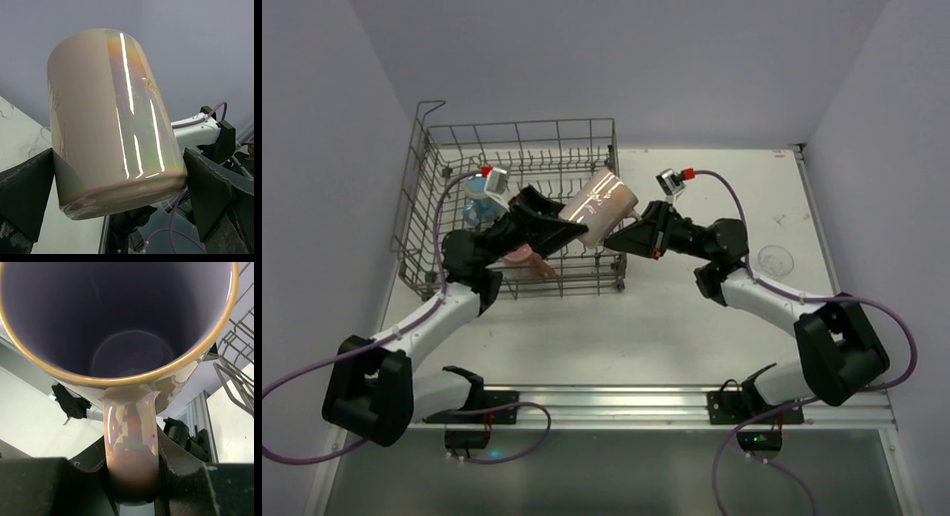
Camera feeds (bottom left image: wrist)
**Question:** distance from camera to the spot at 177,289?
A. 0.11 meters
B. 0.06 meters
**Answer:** A.

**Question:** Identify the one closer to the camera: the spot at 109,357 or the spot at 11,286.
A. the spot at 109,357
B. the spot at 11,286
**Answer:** B.

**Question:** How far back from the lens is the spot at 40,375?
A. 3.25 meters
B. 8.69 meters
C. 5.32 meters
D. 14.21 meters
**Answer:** A.

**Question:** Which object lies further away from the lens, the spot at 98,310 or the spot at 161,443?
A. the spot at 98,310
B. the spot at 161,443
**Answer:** A.

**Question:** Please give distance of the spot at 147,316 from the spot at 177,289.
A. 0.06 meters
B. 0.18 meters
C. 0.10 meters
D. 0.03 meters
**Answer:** D.

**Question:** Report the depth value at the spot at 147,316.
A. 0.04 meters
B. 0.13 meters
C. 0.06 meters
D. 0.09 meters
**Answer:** B.

